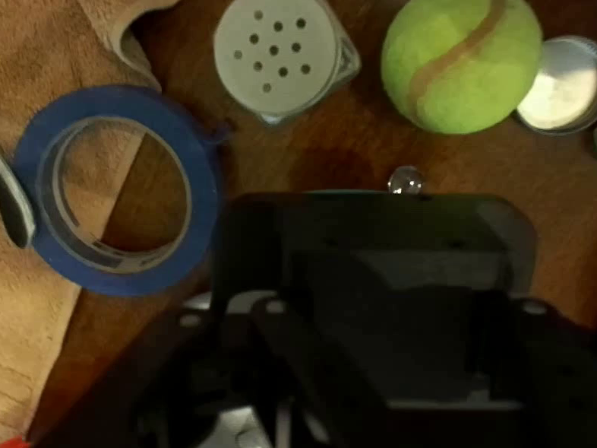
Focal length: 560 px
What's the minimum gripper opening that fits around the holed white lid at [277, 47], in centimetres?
Just about 3.9 centimetres.
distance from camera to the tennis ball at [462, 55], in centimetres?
About 20.2 centimetres.
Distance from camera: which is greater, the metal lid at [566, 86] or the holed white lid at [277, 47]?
The metal lid.
